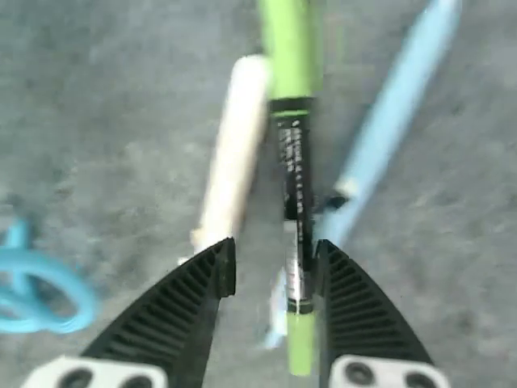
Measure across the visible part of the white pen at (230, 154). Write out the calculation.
True size ≈ 1.6 cm
Opposite edges: (215, 150), (256, 161)
Size in pixels = √((256 − 215)² + (161 − 150)²) = 42 px
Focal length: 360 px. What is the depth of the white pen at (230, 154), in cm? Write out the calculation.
Distance from the camera = focal length × true size / size in pixels = 360 × 1.6 / 42 = 13.7 cm
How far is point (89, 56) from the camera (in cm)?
13.0
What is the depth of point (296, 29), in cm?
11.8
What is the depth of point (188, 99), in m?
0.133
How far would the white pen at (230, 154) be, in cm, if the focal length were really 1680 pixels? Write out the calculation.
Distance from the camera = focal length × true size / size in pixels = 1680 × 1.6 / 42 = 64.0 cm
